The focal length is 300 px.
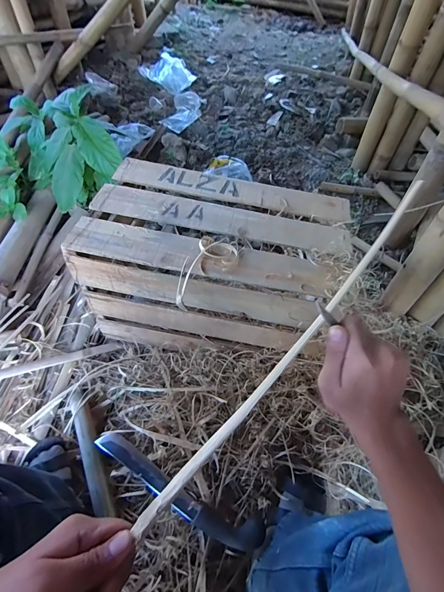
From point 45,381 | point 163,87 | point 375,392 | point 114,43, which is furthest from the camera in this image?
point 114,43

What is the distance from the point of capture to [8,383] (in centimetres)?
78.2

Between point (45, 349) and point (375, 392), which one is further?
point (45, 349)

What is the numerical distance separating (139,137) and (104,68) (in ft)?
2.903

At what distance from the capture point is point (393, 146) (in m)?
1.364

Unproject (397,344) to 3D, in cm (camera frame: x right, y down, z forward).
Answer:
(46.2, 12.8, 79.3)

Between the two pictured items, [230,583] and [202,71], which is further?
[202,71]

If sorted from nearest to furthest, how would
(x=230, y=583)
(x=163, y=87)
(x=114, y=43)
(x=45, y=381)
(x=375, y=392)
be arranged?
(x=375, y=392)
(x=230, y=583)
(x=45, y=381)
(x=163, y=87)
(x=114, y=43)

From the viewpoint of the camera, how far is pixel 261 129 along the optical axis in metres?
1.689

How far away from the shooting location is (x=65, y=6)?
5.448ft

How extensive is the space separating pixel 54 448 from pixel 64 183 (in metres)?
0.814

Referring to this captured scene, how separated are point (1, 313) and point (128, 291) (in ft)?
1.542

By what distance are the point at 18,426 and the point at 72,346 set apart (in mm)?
225

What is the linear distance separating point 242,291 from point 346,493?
470 millimetres

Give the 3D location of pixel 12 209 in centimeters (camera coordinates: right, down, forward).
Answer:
(-69.3, -28.7, 101.3)

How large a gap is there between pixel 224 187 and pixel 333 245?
1.009ft

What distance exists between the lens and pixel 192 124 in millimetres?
1630

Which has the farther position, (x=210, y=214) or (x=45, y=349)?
(x=45, y=349)

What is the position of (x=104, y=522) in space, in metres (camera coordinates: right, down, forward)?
(-0.091, 0.176, 0.237)

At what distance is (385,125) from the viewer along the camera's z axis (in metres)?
1.331

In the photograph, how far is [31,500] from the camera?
0.405 meters

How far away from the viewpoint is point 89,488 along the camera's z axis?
64.8cm

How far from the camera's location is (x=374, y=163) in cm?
143.1
